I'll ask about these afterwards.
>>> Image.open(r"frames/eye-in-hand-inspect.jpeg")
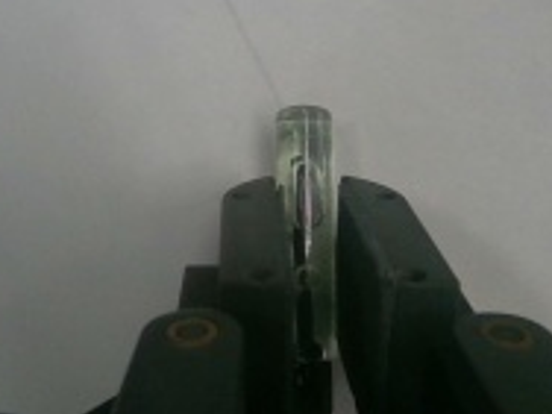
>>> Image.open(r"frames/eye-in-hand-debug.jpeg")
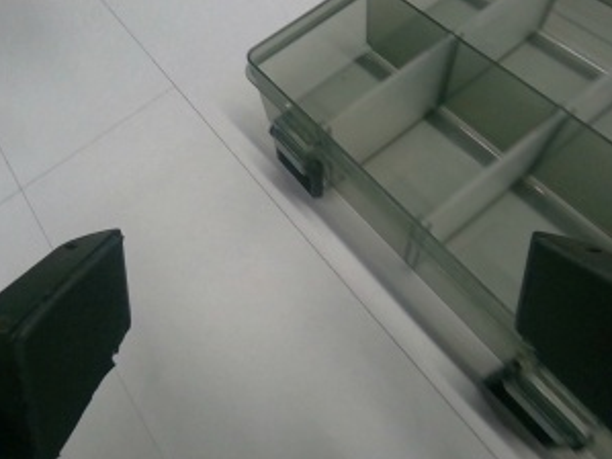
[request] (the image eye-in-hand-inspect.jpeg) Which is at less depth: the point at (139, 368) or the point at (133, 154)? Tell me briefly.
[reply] It's the point at (139, 368).
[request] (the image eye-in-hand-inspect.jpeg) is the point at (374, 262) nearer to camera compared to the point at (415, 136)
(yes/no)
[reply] Yes
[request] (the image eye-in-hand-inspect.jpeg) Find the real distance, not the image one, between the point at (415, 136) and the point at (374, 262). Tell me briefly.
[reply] About 0.047 meters apart.
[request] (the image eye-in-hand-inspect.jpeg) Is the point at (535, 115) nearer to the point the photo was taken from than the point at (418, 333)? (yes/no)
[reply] No
